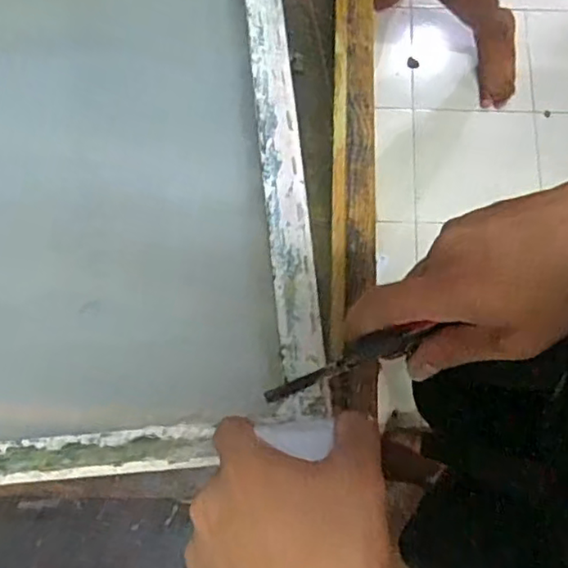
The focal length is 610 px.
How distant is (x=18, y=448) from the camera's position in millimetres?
383

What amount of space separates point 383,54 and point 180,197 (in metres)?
1.236

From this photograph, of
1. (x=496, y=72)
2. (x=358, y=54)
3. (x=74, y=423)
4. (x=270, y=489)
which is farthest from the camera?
(x=496, y=72)

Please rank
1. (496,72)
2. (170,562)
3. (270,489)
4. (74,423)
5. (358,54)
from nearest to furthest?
(270,489) → (74,423) → (358,54) → (170,562) → (496,72)

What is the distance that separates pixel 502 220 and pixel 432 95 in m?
1.319

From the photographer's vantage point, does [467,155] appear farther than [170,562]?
Yes

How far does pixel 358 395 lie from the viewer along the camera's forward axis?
1.404ft

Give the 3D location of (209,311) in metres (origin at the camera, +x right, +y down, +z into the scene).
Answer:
(-0.053, 0.019, 0.452)

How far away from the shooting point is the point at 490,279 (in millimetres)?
283

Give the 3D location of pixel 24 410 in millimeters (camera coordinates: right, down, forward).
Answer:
(-174, 84, 428)

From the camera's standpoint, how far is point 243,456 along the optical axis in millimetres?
277

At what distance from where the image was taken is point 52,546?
0.548 metres

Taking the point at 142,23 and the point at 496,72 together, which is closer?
the point at 142,23

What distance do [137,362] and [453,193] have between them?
1.165m

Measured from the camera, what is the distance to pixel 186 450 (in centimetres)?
38.1

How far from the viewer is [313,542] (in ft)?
0.807

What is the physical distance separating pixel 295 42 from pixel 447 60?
1070mm

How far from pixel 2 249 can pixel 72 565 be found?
0.923ft

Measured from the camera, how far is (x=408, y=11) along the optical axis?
159.2 cm

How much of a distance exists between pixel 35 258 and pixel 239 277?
0.488 ft

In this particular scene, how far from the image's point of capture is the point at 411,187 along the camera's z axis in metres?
1.453

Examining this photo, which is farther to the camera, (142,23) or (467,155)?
(467,155)

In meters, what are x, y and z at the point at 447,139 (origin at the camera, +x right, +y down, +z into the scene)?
(0.409, -0.362, 1.485)
